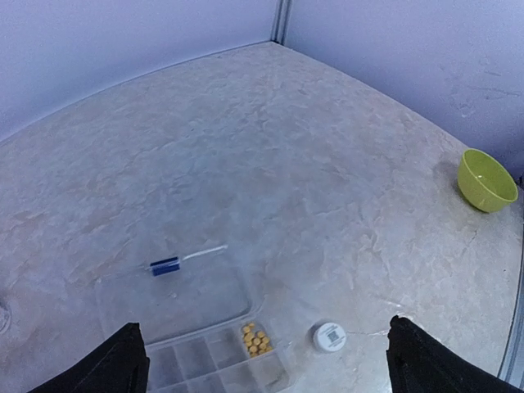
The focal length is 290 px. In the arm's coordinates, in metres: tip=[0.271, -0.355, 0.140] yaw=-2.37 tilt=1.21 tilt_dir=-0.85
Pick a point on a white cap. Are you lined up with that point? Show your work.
White cap: at (330, 336)
Where the gripper would land if lowered straight down: (244, 382)
Error right in the picture ≈ 0.069 m
Error up in the picture ≈ 0.035 m
Picture right, in the arm's axes = (cos(yaw), sin(yaw)) = (cos(-2.37), sin(-2.37)) = (-0.717, -0.697)
Picture up, in the arm's axes = (-sin(yaw), cos(yaw)) = (0.697, -0.717)
Move = error right × picture right + error up × picture up = 0.069 × (-0.717, -0.697) + 0.035 × (0.697, -0.717) = (-0.025, -0.073) m
New position = tip + move = (0.271, -0.355) + (-0.025, -0.073) = (0.246, -0.428) m
Distance to move = √((-0.025)² + (-0.073)²) = 0.077 m
Lined up (within 0.02 m)? 0.077 ≥ 0.02, so no
